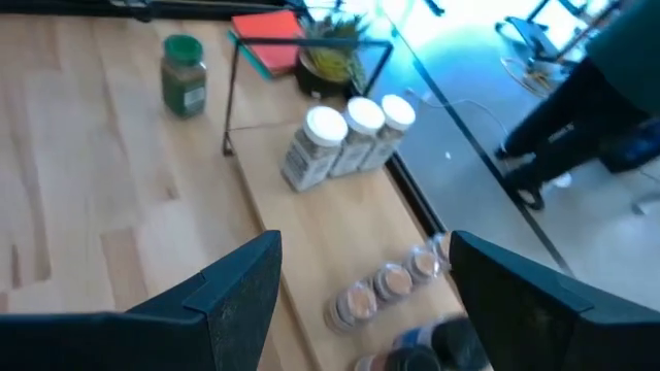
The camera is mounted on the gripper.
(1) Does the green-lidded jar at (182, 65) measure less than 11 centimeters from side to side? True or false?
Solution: True.
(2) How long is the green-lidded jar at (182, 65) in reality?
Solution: 10.7 centimeters.
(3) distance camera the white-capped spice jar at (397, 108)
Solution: 40.3 centimeters.
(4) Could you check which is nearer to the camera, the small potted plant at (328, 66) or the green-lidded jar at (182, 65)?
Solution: The green-lidded jar.
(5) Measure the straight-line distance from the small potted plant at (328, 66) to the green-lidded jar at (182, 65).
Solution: 22.3 centimeters.
